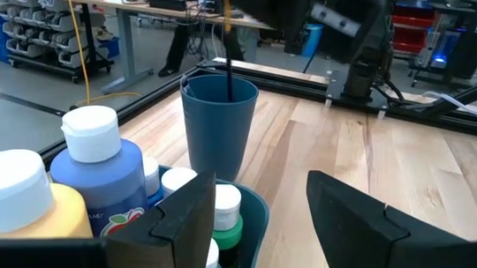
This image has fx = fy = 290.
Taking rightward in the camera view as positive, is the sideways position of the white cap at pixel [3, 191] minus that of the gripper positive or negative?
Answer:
negative
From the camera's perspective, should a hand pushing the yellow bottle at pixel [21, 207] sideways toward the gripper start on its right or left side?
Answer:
left
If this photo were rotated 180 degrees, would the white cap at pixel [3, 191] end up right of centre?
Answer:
yes
